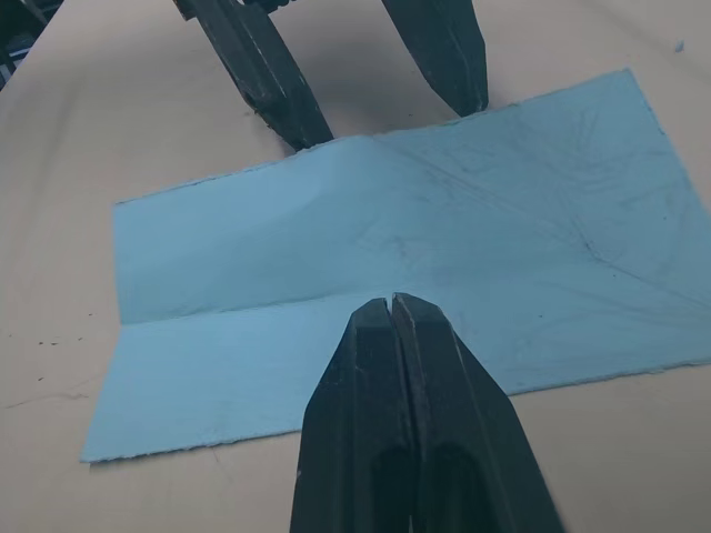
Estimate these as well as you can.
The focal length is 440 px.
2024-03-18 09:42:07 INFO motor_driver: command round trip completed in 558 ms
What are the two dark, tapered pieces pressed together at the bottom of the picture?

Gripper fingers

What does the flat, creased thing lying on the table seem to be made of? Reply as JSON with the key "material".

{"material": "paper or thin cardboard"}

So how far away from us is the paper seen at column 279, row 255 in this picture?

5 inches or so.

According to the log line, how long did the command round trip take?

The command round trip took 558 ms.

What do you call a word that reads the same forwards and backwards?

A palindrome

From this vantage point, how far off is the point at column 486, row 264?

About 4 inches.

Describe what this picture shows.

A creased light blue sheet lies on a pale beige surface, with dark gripper fingers at the bottom and another pair of dark fingers reaching in at the top.

